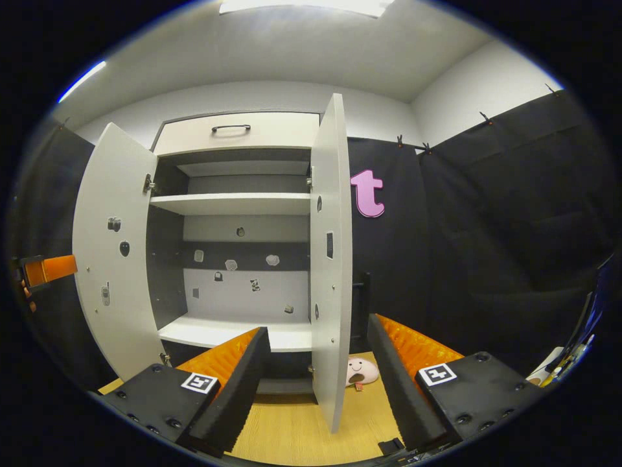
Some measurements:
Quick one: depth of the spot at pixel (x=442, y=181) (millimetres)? Maybe 1011 mm.
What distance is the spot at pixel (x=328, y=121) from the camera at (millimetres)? Close to 326 mm.
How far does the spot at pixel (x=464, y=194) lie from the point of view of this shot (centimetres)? Somewhere near 87.4 cm.
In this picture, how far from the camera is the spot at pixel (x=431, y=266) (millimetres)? I'd estimate 1031 mm.
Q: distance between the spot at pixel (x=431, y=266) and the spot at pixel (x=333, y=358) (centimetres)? Best guess: 99.7 cm.
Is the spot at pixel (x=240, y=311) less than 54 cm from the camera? No
